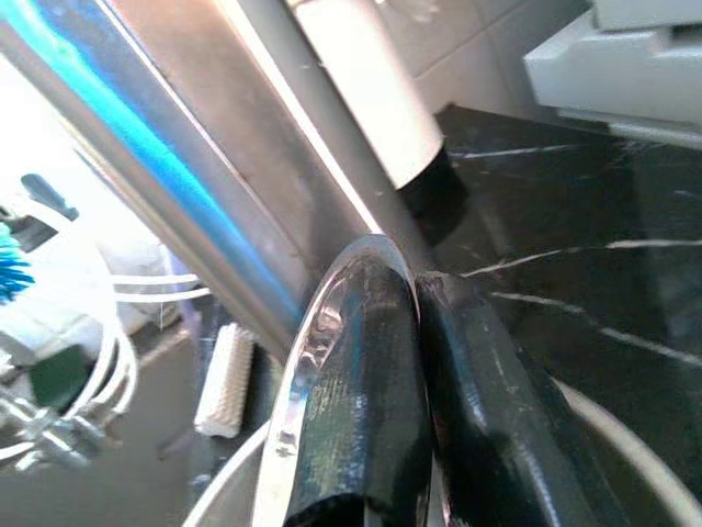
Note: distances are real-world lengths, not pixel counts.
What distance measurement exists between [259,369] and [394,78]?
233 mm

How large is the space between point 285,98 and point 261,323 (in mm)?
109

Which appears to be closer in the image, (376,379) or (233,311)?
(376,379)

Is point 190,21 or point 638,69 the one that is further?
point 638,69

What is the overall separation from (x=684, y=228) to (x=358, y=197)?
169mm

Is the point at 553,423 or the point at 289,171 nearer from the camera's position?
the point at 553,423

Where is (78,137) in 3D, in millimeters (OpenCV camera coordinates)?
(-101, -45, 163)

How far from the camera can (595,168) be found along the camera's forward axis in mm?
286

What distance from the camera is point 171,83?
0.527ft

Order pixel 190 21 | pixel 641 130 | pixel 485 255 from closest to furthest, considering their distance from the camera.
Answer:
pixel 190 21 < pixel 485 255 < pixel 641 130

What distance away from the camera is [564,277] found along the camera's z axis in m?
0.233

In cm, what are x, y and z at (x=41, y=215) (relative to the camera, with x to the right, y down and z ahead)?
(-25.5, -3.6, 36.2)

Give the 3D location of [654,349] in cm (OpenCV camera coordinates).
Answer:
(13.1, 3.9, 18.3)

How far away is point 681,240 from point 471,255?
0.111 m

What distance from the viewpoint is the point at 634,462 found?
14.3cm

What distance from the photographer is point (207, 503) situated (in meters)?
0.224

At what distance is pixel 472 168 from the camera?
14.47 inches

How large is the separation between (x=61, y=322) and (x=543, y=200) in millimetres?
486

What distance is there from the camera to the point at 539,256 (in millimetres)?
253

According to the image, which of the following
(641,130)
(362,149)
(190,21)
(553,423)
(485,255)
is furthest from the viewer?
(641,130)

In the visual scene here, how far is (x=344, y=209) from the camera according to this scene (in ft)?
0.666

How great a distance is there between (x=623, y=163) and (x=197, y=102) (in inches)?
10.24

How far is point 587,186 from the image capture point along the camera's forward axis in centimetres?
27.8
